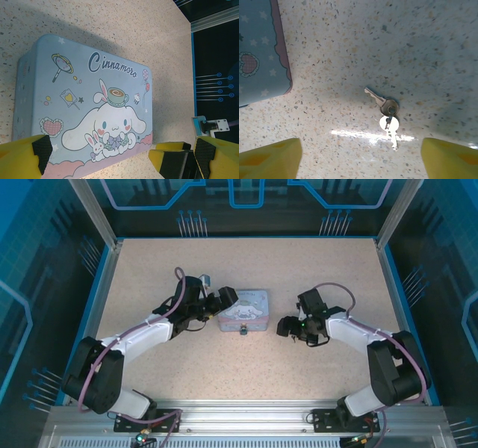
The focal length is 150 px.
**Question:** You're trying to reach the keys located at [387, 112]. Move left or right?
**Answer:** Right, as far as I can tell.

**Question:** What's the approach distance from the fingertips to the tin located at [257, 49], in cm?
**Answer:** Approx. 4.3 centimeters.

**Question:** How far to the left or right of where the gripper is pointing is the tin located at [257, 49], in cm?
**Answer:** From here, 7.8 centimeters to the left.

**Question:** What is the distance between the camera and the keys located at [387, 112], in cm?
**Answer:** The keys located at [387, 112] sits about 11.2 centimeters away.

